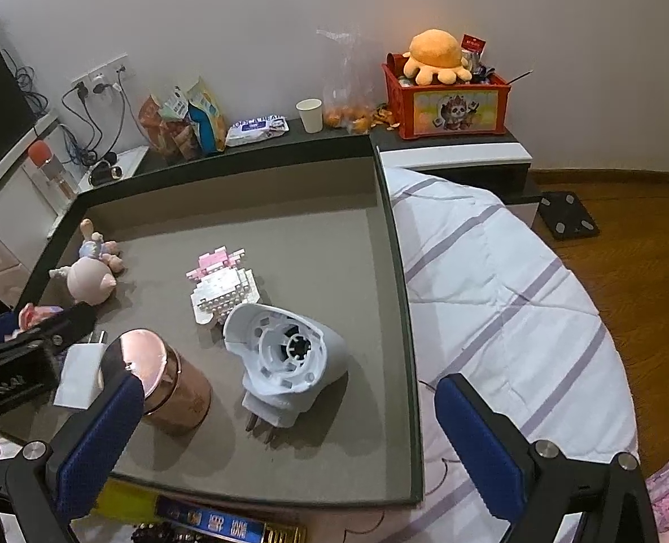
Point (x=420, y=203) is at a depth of 27.4 cm.
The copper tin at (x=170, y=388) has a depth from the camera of 15.0 cm.
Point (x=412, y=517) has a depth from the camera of 14.0 cm.
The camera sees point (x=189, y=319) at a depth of 22.9 cm.
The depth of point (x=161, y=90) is 92.0 cm.
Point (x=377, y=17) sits 81.4 cm from the camera.
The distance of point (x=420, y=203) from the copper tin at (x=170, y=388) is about 22.5 cm.
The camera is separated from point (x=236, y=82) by 94.3 cm.
